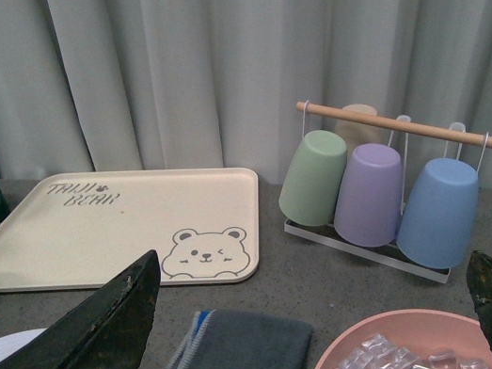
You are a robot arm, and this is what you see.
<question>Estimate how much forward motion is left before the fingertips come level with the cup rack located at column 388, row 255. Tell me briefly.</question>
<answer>29.1 centimeters or so.</answer>
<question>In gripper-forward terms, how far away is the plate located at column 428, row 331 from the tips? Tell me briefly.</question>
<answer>12.8 centimeters from the fingertips.</answer>
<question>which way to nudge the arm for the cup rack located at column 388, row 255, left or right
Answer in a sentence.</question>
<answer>The answer is right.</answer>
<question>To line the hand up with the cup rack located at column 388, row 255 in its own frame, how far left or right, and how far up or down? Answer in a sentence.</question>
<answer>To center the cup rack located at column 388, row 255 on the tool axis, the gripper moves 13.8 centimeters to the right and 26.1 centimeters down.</answer>
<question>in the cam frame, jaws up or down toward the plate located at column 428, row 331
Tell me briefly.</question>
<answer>Down in the wrist-cam view.</answer>
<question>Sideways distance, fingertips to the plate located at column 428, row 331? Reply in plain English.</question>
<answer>Roughly 11.9 centimeters to the right for the plate located at column 428, row 331.</answer>
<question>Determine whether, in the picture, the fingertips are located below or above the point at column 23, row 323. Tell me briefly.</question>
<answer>In the picture, the fingertips are above the point at column 23, row 323.</answer>
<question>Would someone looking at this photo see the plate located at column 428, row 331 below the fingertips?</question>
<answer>Yes.</answer>
